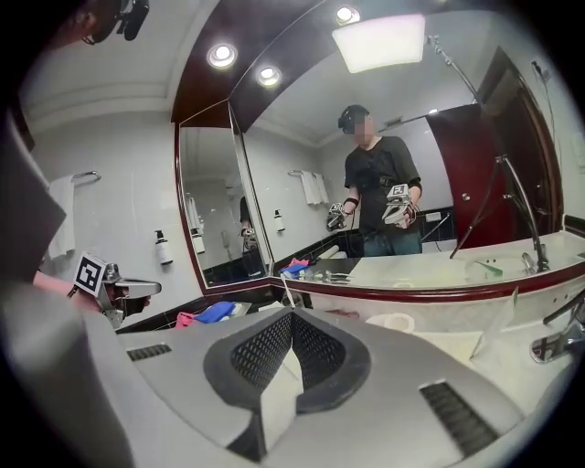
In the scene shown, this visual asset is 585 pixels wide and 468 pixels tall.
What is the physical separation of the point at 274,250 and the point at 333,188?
123.2 centimetres

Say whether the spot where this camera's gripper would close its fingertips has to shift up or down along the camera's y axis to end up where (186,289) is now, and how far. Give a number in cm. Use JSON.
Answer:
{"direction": "down", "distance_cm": 21.5}

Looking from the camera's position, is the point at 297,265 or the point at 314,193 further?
the point at 314,193

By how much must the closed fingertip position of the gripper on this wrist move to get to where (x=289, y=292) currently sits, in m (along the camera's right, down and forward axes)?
(-0.012, 0.150, 0.388)

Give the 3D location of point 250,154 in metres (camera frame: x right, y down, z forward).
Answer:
(-0.348, -0.664, 0.981)

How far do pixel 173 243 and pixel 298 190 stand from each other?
3.756ft

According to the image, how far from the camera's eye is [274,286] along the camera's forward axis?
60.4 centimetres

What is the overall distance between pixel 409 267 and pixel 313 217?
1051mm

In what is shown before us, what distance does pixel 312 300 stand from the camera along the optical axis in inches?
18.29

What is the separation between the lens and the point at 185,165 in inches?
24.97

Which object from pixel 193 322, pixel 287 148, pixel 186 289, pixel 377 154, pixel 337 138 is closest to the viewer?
pixel 193 322

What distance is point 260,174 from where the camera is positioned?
1.030 metres

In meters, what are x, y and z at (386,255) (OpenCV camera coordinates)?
(0.625, 0.121, 0.835)

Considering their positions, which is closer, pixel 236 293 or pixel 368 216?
pixel 236 293

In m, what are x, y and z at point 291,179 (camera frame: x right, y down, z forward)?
(-0.031, -0.573, 1.296)

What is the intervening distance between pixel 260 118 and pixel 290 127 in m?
0.378

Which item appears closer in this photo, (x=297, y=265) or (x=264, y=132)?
(x=297, y=265)

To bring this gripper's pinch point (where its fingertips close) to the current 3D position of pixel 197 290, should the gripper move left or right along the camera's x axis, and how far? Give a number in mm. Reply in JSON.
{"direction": "left", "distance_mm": 511}

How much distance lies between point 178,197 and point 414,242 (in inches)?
55.61

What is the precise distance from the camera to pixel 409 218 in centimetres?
46.4

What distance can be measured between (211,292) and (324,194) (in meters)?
1.475

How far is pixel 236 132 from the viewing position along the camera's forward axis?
89.1 centimetres

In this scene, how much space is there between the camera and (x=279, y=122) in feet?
3.718

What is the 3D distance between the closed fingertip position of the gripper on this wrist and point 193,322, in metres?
0.671

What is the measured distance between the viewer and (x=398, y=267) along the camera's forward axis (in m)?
0.614

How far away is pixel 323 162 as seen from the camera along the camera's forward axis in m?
1.739

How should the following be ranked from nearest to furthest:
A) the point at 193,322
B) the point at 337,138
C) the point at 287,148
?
the point at 193,322, the point at 287,148, the point at 337,138
